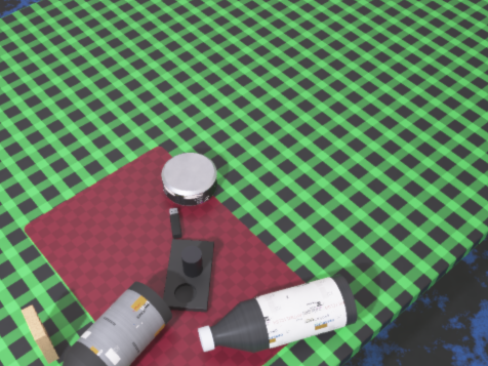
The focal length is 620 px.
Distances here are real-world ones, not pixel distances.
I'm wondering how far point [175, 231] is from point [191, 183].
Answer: Approx. 7.8cm.
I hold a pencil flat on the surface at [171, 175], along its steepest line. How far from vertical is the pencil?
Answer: Approx. 90 degrees.
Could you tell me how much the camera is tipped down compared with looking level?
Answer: Approx. 51 degrees.
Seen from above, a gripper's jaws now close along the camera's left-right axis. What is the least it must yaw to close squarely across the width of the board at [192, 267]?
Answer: Approx. 2 degrees.
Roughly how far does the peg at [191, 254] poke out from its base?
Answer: Approx. 3.9cm.
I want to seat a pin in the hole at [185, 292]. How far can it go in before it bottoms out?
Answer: Approx. 0.7cm.
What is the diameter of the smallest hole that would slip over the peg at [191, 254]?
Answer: Approx. 2.8cm.
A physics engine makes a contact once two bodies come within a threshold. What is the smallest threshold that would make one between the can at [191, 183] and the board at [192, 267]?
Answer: Approx. 6.5cm.
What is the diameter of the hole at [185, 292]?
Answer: Approx. 3.1cm.
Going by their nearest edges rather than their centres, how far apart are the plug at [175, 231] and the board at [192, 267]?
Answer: Approx. 0.6cm.
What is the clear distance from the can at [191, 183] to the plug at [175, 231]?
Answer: Approx. 0.9cm.
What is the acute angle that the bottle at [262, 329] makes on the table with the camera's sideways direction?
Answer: Approx. 18 degrees.
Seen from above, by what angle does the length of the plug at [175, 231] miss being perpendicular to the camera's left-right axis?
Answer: Approx. 12 degrees.
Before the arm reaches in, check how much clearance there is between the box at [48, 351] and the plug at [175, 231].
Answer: Approx. 21.7cm.
